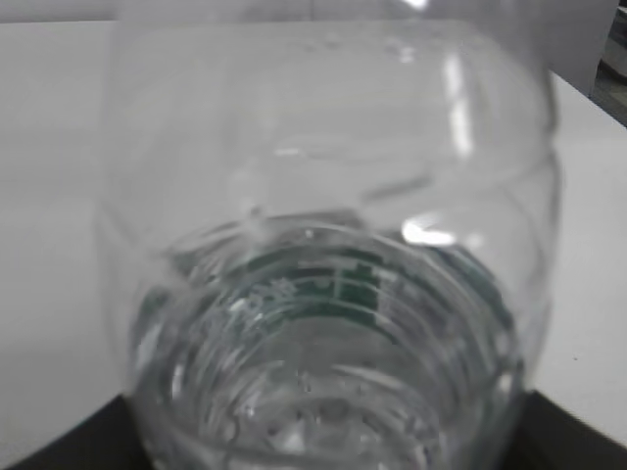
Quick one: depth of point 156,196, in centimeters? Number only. 27.4
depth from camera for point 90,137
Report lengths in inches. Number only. 12.4
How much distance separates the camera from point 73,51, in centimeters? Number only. 44.3
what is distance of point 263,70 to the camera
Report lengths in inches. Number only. 15.9
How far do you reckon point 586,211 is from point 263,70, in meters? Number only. 0.268
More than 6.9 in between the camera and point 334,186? Yes.
